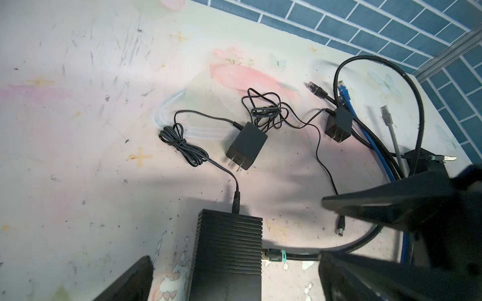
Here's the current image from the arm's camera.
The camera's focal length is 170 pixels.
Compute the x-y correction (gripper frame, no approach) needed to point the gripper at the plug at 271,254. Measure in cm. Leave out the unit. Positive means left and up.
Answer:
[-4.1, -7.3]
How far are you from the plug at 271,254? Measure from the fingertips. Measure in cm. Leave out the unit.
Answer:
10.2
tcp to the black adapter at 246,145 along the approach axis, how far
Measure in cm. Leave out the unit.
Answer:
14.0
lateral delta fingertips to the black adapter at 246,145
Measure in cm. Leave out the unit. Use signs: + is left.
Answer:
-1.8
